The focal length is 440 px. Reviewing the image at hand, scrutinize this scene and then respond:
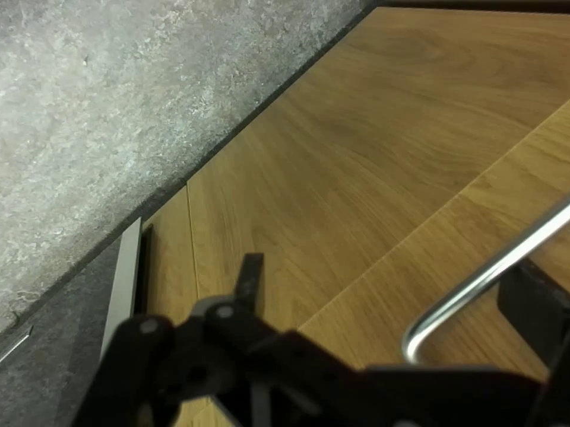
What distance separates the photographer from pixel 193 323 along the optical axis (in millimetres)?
118

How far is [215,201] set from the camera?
636 millimetres

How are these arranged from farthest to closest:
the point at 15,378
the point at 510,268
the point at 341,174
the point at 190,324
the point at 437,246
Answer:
1. the point at 15,378
2. the point at 341,174
3. the point at 437,246
4. the point at 510,268
5. the point at 190,324

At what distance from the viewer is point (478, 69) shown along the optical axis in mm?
418

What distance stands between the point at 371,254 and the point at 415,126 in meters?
0.151

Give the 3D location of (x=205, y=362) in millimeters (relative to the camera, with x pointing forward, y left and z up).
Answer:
(114, 21, -39)

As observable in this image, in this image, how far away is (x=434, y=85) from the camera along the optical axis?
0.452 m

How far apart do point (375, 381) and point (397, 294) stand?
0.733 feet

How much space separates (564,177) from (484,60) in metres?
0.190

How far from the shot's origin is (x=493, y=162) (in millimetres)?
327

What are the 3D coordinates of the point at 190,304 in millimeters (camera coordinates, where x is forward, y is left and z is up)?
(484, 105, -101)

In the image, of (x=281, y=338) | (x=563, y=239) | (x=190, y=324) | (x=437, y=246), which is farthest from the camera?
(x=437, y=246)

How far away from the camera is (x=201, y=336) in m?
0.113

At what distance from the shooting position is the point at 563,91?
0.326 meters

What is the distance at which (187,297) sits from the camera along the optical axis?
0.501 meters

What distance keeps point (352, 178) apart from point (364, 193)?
0.113ft

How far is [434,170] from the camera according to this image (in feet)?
1.196

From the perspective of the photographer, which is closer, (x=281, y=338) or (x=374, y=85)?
(x=281, y=338)

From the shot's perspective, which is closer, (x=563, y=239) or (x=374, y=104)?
(x=563, y=239)

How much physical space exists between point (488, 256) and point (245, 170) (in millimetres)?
416

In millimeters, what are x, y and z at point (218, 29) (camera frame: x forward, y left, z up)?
(803, 121, 338)

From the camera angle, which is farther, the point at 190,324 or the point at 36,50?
the point at 36,50

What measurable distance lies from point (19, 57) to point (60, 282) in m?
0.458
